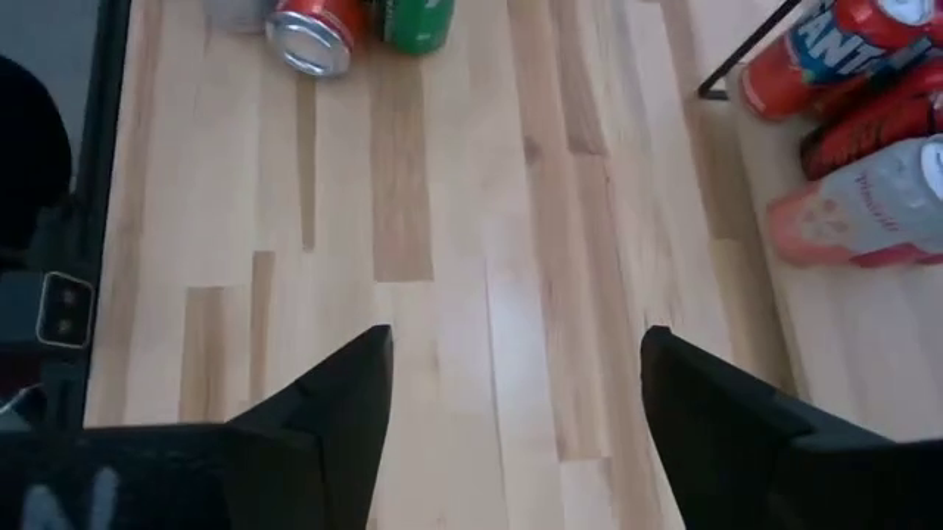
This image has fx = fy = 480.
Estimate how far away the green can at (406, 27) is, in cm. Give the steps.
Actual size ≈ 6.0 cm
Opposite edges: (377, 27), (448, 27)
Size in pixels = 448 - 377 = 71 px
Distance from the camera = focal length × actual size / size in pixels = 480 × 6.0 / 71 = 40.6 cm
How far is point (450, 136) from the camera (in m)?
0.413
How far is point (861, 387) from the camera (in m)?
0.386
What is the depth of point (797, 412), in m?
0.067
